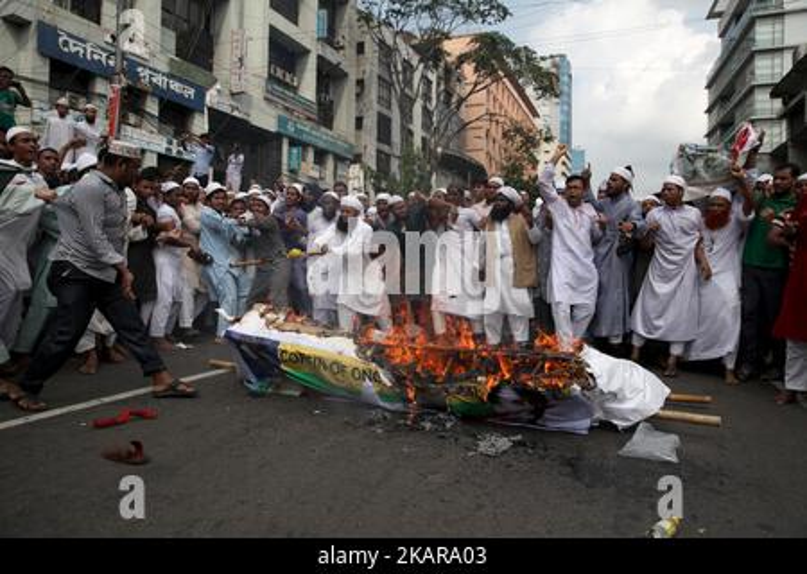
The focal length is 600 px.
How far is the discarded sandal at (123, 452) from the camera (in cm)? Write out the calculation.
Edges: (103, 458), (143, 443)
Actual size ≈ 22.5 cm
Size in pixels = sqrt((143 - 103)^2 + (458 - 443)^2) = 43 px
Distance from the camera = focal length * actual size / size in pixels = 600 * 22.5 / 43 = 314.0 cm
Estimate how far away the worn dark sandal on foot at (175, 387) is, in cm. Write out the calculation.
Edges: (152, 389), (197, 390)
Actual size ≈ 34.5 cm
Size in pixels = sqrt((197 - 152)^2 + (390 - 389)^2) = 45 px
Distance from the camera = focal length * actual size / size in pixels = 600 * 34.5 / 45 = 460.0 cm
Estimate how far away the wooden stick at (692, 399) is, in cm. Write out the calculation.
Edges: (667, 397), (712, 400)
Actual size ≈ 35.6 cm
Size in pixels = sqrt((712 - 667)^2 + (400 - 397)^2) = 45 px
Distance from the camera = focal length * actual size / size in pixels = 600 * 35.6 / 45 = 474.7 cm
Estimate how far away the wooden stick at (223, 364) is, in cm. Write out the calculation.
Edges: (208, 361), (238, 367)
Actual size ≈ 28.5 cm
Size in pixels = sqrt((238 - 208)^2 + (367 - 361)^2) = 31 px
Distance from the camera = focal length * actual size / size in pixels = 600 * 28.5 / 31 = 551.6 cm
